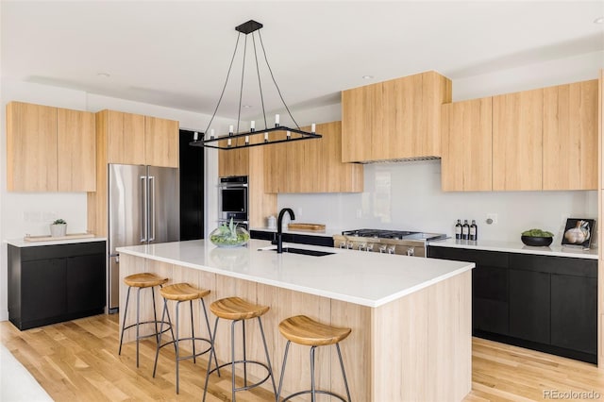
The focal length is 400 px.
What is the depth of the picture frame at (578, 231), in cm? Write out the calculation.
Edges: (562, 233), (594, 233)
Real size ≈ 28.5 cm
Size in the image = 594 − 562 = 32 px
Distance = focal length × real size ÷ size in the image = 400 × 28.5 ÷ 32 = 356.2 cm
